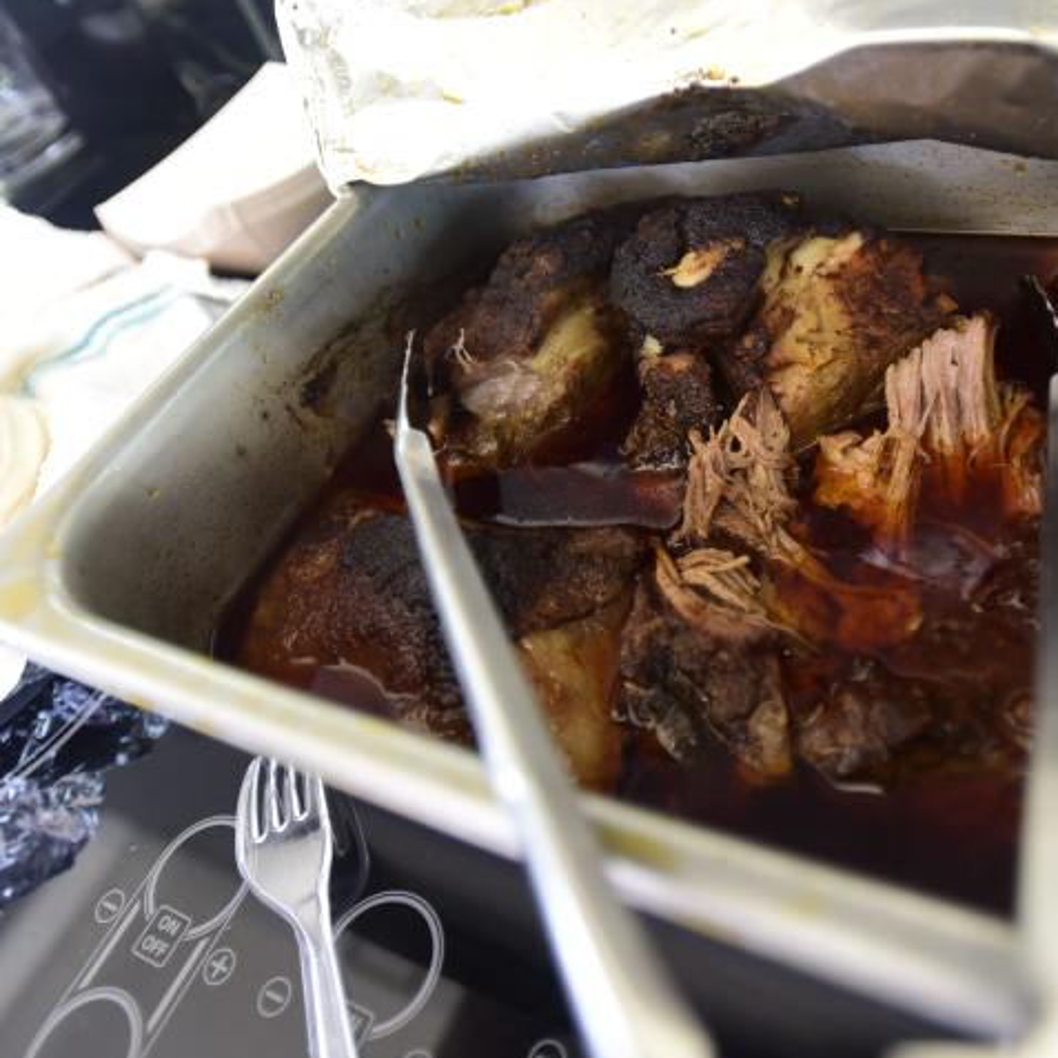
Depth to the browned meat chunk at (400, 622), please. Report lengths in mm. No need to be exact. Format: JSON
Answer:
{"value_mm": 304}
From where this photo was taken, how far away is point (49, 850) in mm? No need to be exact. Format: JSON
Answer:
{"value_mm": 316}
Could you estimate how far point (371, 431) is from the camera in mm? No need to be exact. Format: JSON
Answer:
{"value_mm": 374}
